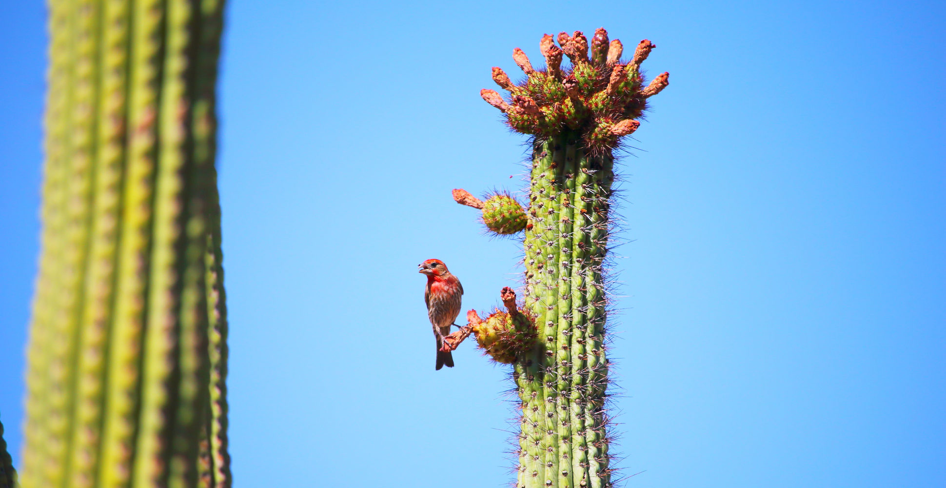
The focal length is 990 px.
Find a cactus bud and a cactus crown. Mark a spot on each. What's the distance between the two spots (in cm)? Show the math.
Cactus bud: at (506, 331), depth ≈ 119.3 cm
Cactus crown: at (578, 90), depth ≈ 122.5 cm
Offset across the image ≈ 30.9 cm
Depth offset = 122.5 - 119.3 = 3.2 cm
Total distance = sqrt(offset across the image^2 + depth offset^2) = sqrt(30.9^2 + 3.2^2) = 31.1 cm
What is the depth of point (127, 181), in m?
0.609
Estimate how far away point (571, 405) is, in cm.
120.0
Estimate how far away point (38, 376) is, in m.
0.621
